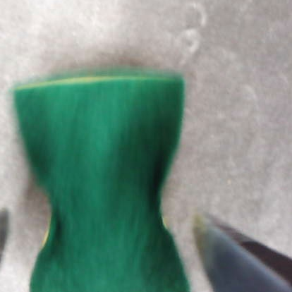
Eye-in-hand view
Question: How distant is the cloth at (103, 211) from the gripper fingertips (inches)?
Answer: 0.6 in

